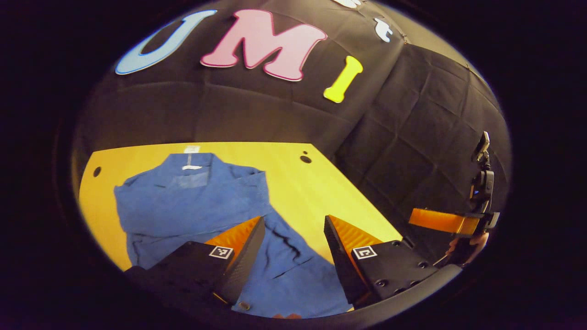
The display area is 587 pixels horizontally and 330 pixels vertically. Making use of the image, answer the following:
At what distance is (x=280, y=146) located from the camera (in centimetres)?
65.0

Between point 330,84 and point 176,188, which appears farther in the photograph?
point 330,84

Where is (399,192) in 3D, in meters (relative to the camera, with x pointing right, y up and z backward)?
(0.641, -0.165, -0.714)

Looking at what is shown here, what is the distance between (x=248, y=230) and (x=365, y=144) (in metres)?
0.887

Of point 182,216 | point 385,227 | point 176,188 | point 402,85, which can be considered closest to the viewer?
point 182,216

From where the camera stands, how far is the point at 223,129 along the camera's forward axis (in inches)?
19.11

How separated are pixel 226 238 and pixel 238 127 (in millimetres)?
510

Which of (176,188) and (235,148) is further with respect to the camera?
(235,148)

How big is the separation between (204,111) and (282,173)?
14.65 inches

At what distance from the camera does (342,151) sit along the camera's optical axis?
3.134 ft

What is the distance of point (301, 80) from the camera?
1.527 ft

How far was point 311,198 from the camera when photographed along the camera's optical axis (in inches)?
17.77

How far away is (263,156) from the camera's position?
1.800 feet

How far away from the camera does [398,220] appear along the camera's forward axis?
74.9 cm

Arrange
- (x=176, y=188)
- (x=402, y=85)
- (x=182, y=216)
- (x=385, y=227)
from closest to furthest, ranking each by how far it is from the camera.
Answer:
(x=182, y=216) → (x=176, y=188) → (x=385, y=227) → (x=402, y=85)

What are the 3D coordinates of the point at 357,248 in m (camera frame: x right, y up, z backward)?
(0.040, -0.056, -0.072)

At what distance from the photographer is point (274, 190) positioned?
16.72 inches

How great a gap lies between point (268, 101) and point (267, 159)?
9.76 inches

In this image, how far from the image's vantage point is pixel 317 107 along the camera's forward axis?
1.963 feet

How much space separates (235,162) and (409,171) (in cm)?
86.4

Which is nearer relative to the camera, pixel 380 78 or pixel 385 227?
pixel 385 227

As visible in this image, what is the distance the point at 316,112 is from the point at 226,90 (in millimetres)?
403

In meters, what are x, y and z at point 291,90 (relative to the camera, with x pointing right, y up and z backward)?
(-0.009, 0.341, -0.485)
